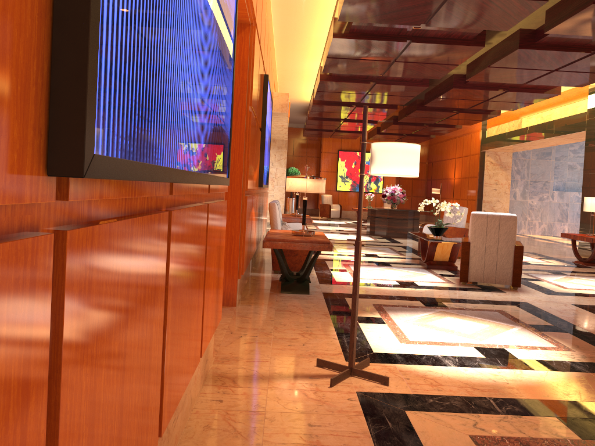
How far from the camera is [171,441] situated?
210cm

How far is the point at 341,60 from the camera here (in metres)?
8.47

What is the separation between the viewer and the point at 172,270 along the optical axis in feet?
5.69

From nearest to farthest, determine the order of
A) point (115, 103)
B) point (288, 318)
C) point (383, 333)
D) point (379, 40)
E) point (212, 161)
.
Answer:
point (115, 103), point (212, 161), point (383, 333), point (288, 318), point (379, 40)

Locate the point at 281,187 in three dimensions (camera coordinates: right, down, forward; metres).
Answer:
(-0.53, -0.50, 17.13)

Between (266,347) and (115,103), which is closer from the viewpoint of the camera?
(115,103)

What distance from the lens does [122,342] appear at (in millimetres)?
1220

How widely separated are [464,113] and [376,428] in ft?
38.8

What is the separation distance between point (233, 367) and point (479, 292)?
398 centimetres

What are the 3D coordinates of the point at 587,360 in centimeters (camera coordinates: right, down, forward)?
(210, 114, 372)

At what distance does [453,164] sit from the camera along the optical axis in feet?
66.9

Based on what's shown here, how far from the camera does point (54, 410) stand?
89 cm

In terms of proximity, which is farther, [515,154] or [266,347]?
[515,154]

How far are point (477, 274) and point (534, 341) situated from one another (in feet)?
8.09

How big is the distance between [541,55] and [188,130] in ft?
24.2

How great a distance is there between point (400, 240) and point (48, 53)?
1241 centimetres

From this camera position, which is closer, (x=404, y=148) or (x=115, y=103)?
(x=115, y=103)

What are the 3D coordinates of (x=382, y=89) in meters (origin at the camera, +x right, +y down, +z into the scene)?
(1.76, -2.34, 10.67)

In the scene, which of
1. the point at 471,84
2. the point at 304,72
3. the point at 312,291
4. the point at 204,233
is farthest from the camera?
the point at 304,72

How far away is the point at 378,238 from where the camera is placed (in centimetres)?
1279

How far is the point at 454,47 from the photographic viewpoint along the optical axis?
742 cm

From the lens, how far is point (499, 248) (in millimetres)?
6467

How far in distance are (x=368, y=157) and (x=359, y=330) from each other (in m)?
18.0
